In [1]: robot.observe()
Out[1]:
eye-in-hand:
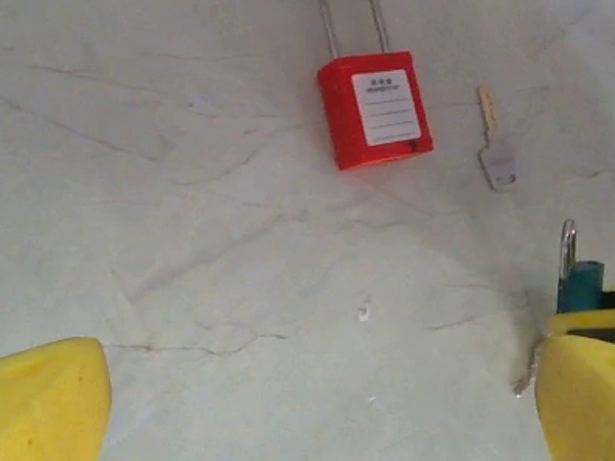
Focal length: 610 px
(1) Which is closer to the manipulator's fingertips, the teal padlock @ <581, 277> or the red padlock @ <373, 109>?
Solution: The red padlock
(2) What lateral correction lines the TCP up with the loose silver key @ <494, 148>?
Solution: 8.8cm to the right
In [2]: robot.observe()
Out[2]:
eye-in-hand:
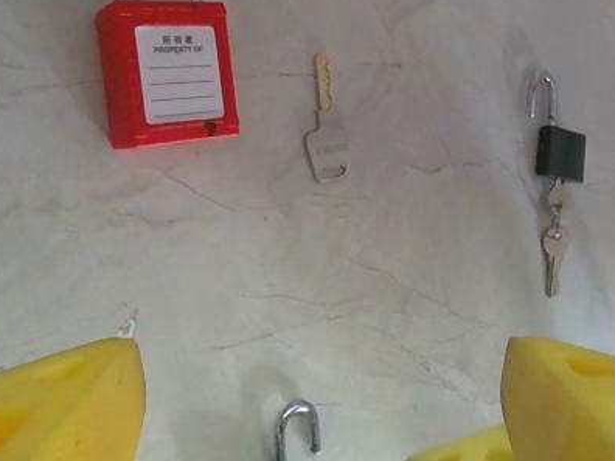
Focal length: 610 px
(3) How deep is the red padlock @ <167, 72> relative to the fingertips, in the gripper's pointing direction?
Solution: 11.2cm
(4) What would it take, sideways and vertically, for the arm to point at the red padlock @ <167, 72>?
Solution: 4.7cm to the left, then 0.8cm up
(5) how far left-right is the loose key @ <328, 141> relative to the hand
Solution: 0.4cm to the right
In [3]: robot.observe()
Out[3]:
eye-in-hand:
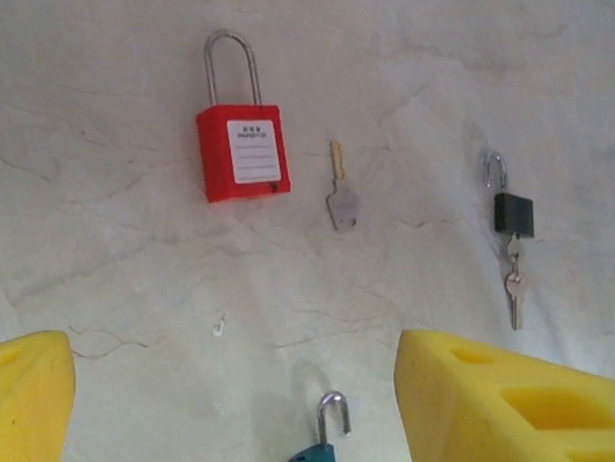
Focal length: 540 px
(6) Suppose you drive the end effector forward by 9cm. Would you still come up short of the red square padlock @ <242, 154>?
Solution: Yes
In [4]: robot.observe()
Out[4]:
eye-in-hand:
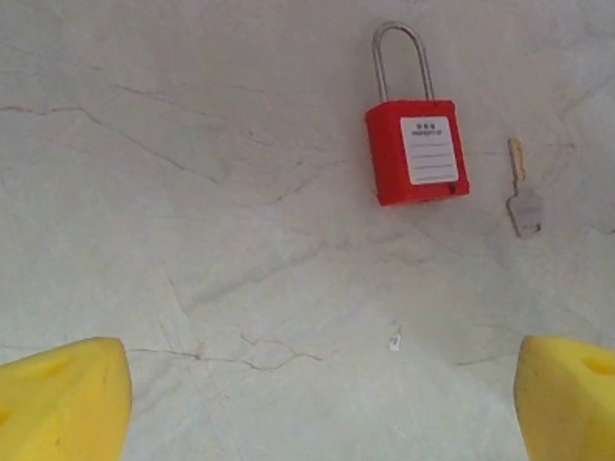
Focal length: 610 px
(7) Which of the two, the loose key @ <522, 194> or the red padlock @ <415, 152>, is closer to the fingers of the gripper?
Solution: The red padlock
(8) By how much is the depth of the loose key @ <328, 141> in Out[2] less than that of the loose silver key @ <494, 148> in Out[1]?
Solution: 5.0cm
